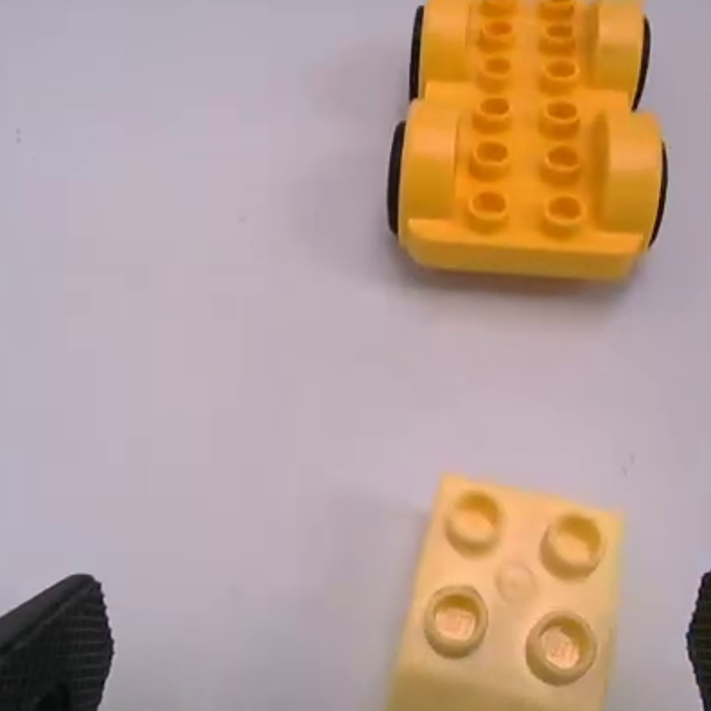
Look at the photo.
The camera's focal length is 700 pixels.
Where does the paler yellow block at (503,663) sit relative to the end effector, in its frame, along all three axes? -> 1.5 cm right, then 1.3 cm down, then 0.2 cm forward
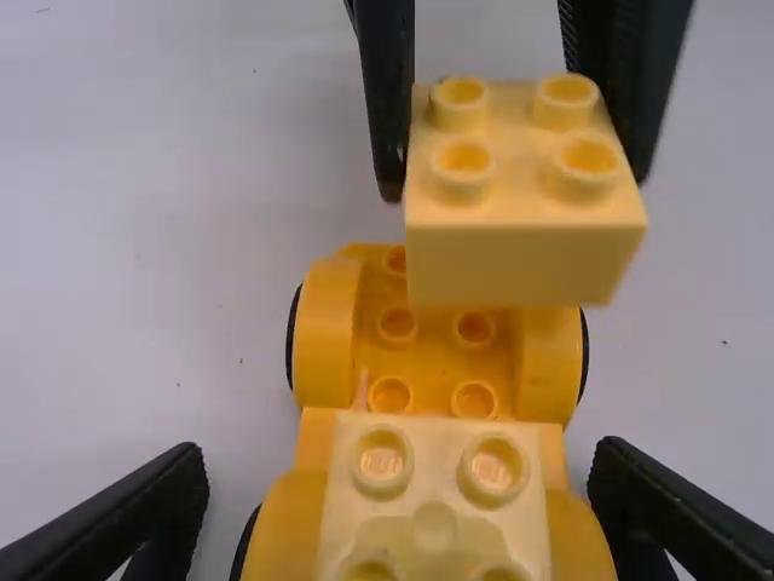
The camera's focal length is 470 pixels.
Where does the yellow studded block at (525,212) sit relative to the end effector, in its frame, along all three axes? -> 1.7 cm right, then 5.5 cm up, then 0.8 cm back
